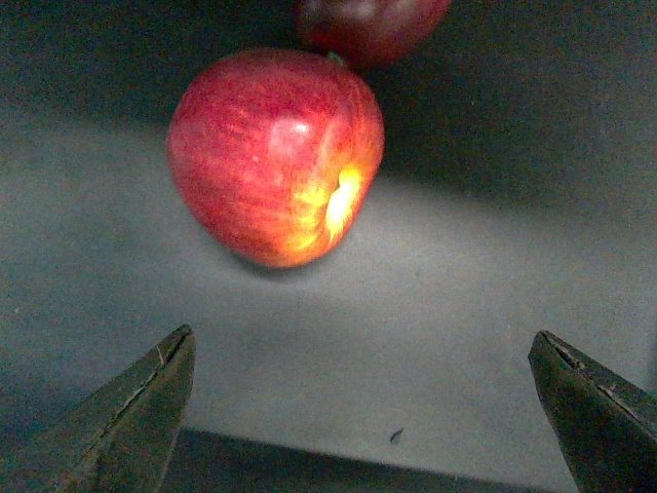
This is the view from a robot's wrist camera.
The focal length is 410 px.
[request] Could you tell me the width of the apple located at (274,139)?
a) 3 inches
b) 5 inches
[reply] a
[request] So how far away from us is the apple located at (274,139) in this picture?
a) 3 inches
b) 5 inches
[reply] b
